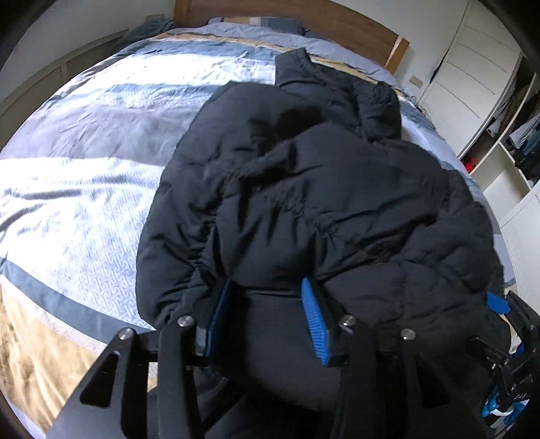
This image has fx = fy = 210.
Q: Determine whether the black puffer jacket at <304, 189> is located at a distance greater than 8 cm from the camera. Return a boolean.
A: True
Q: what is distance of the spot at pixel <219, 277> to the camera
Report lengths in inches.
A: 4.3 in
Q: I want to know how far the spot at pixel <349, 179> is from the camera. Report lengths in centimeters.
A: 11.4 cm
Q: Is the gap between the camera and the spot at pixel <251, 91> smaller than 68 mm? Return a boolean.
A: False
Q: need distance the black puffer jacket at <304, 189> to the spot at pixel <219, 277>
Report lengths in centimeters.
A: 6.7 cm
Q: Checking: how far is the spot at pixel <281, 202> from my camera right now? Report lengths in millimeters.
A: 112 mm
